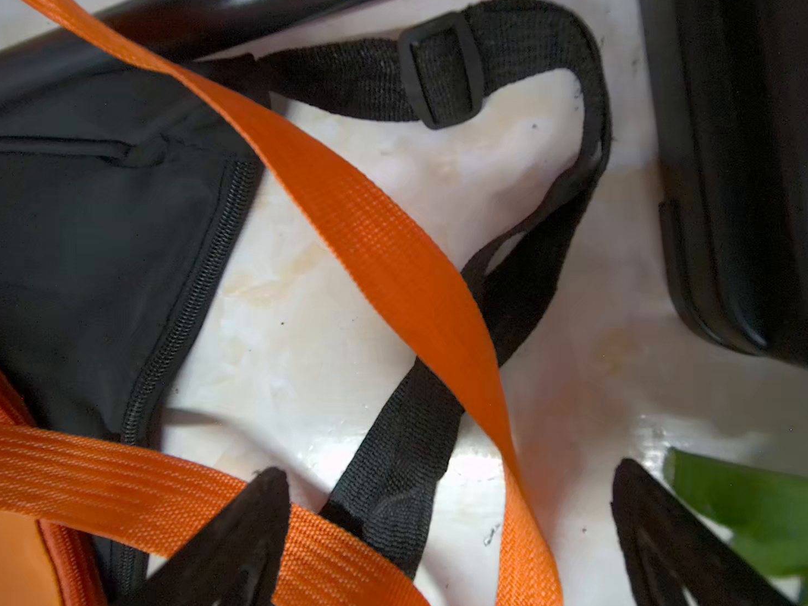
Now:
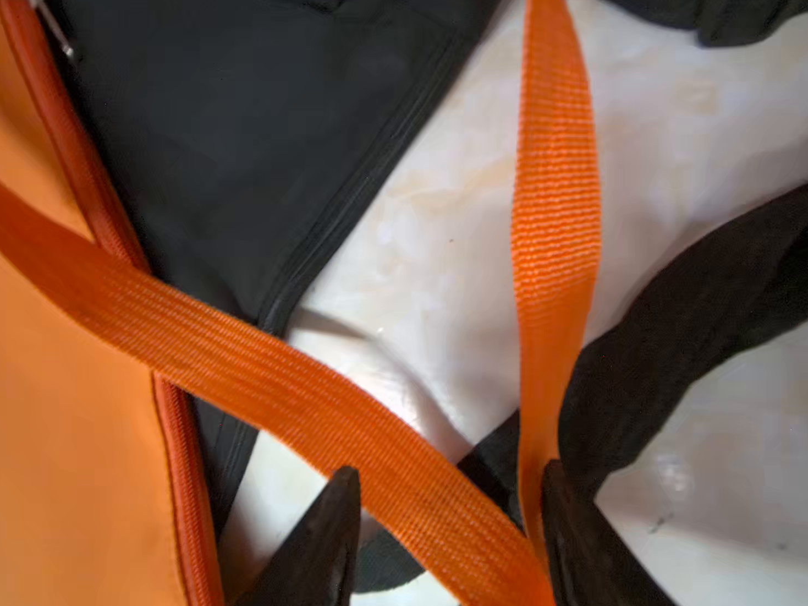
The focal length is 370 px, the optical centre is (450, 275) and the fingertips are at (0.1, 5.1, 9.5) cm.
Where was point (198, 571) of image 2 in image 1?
out of view
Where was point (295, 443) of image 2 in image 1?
[138, 538]
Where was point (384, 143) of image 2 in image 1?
[207, 252]
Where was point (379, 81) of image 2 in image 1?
[191, 201]
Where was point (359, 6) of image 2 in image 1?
[144, 152]
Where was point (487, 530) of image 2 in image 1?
[341, 558]
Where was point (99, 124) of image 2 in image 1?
out of view
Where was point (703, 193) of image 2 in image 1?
[462, 247]
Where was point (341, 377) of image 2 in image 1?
[187, 463]
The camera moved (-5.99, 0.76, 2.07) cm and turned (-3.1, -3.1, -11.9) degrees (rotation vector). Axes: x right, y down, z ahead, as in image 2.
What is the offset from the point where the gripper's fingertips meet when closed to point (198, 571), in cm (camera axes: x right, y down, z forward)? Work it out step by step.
Match in image 1: out of view, so can't triangulate
Depth by eye ~ 13.7 cm
Right of the camera ~ -9.4 cm
Down from the camera ~ 10.2 cm
Offset = (right, down, depth) - fingertips = (-9.4, 10.2, 13.7) - (0.1, 5.1, 9.5) = (-9.5, 5.1, 4.2) cm
If I closed now, would that point be between the fingertips? no
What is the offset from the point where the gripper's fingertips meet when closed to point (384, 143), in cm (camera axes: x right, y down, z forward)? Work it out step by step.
Match in image 1: (207, 252)
Lens distortion: small
With the camera's turn undone = (207, 252) rotated by (3.1, 3.1, 11.9) degrees = (244, 187)
Parallax in x = 244 - 384 = -140 px
Pixels from centre = 244 - 450 = -206 px
Depth = (focal length * move right - pixels from centre * move ahead) / parallax = (370 * (-5.99) - (-206) * 2.07) / (-140) = (-2216.3 - (-426.42)) / (-140) = -1789.88 / (-140) = 12.8 cm
Right of the camera ~ -2.3 cm
Down from the camera ~ -4.2 cm
Offset = (right, down, depth) - fingertips = (-2.3, -4.2, 12.8) - (0.1, 5.1, 9.5) = (-2.4, -9.3, 3.3) cm
If I closed now, would that point be between the fingertips? no
